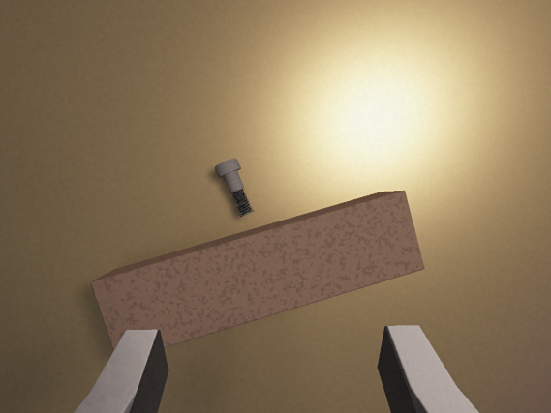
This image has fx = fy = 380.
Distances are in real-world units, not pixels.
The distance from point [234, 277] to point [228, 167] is 6.7 cm.
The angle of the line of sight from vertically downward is 5°.
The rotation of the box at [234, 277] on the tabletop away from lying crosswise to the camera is 16°.
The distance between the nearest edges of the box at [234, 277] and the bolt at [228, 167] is 1.0 cm.
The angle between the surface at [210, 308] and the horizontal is 0°.
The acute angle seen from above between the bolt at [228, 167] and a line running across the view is 67°.
